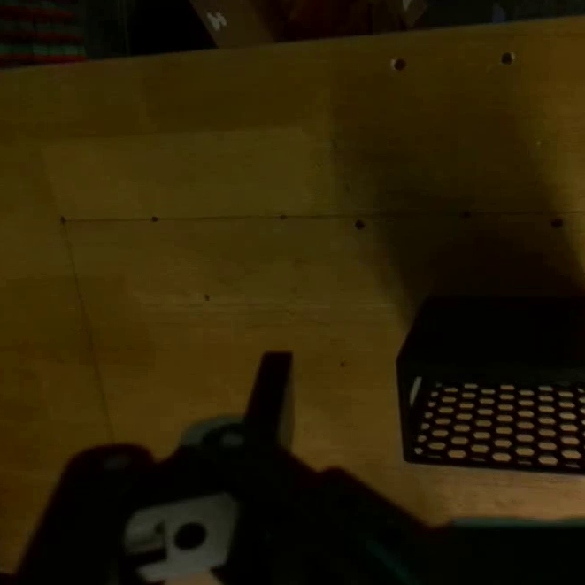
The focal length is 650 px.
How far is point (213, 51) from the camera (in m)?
0.544
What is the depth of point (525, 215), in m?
0.516
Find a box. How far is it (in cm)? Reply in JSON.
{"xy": [279, 2], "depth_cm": 138.8}
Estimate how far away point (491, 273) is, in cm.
53.8
